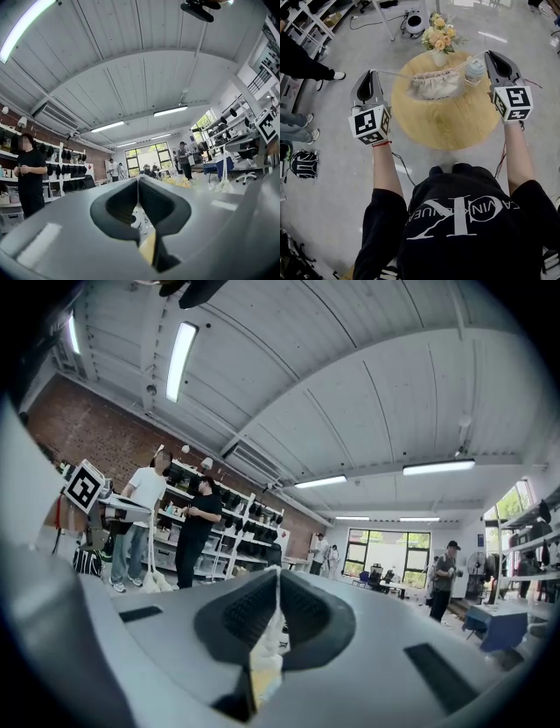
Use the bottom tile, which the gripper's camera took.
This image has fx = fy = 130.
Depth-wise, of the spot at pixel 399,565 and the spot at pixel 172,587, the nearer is the spot at pixel 172,587.
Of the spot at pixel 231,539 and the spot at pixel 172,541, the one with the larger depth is the spot at pixel 231,539.
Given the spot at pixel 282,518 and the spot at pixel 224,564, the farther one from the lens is the spot at pixel 282,518.
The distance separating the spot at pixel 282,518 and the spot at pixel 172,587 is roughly 2.73 m.
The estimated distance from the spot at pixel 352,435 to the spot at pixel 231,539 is 2.98 m.
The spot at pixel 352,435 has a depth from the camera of 1.79 m.
